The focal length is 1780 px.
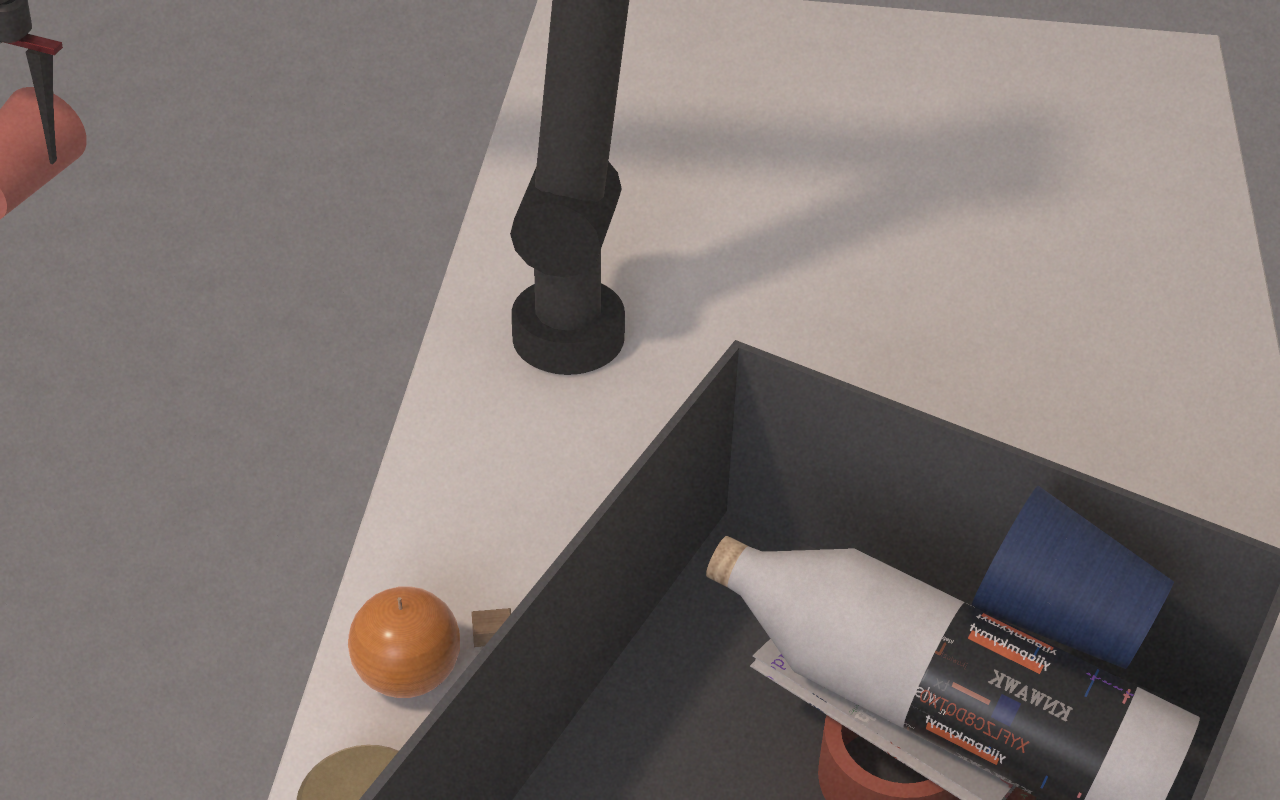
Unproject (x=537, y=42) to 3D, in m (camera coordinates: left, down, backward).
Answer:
(0.106, -0.371, -1.850)

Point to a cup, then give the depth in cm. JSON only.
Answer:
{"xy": [1072, 583], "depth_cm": 108.7}

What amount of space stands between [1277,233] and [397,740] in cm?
233.6

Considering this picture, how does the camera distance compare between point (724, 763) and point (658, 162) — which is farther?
point (658, 162)

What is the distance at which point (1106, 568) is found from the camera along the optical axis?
1090mm

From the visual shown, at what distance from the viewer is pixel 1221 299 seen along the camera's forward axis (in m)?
1.565

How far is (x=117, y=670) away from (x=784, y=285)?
48.39 inches

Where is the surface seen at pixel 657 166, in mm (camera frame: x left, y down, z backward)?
(-17, -222, -1694)

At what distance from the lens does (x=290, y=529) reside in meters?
2.551

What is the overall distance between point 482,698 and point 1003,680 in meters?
0.312

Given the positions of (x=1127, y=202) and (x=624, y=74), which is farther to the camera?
(x=624, y=74)

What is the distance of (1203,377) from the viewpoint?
149.0cm

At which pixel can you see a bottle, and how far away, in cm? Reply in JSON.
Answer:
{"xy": [959, 675], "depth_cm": 107.5}

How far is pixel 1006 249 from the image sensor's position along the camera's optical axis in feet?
5.286

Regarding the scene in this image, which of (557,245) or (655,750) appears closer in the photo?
(655,750)

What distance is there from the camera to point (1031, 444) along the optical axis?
1.428 m

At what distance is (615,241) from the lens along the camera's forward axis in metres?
1.610

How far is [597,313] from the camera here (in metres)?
1.474

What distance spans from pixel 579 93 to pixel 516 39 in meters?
2.267
